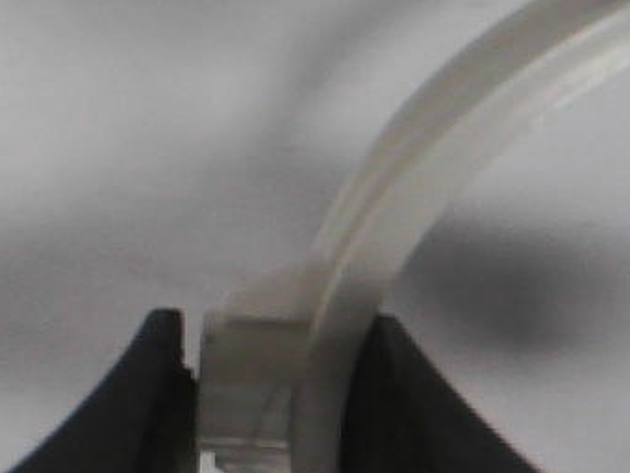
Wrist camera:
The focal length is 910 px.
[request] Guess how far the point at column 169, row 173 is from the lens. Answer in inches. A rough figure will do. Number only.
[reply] 6
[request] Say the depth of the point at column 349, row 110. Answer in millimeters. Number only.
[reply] 157
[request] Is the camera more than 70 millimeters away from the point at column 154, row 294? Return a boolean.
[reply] True
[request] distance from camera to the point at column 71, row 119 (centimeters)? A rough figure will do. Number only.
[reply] 15
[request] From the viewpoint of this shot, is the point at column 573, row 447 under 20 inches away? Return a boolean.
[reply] True
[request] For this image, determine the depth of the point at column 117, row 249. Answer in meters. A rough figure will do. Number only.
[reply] 0.16
